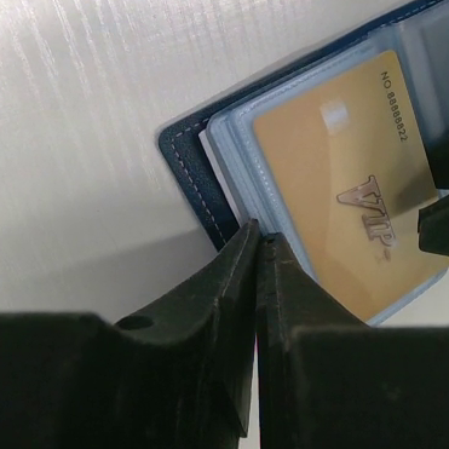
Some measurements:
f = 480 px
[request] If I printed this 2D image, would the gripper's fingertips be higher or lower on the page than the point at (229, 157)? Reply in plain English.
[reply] The gripper's fingertips are lower in the 2D image.
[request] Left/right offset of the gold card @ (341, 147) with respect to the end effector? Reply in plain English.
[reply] That's 0.03 meters right.
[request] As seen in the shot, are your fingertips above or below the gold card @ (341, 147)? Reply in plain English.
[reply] In the shot, the fingertips are below the gold card @ (341, 147).
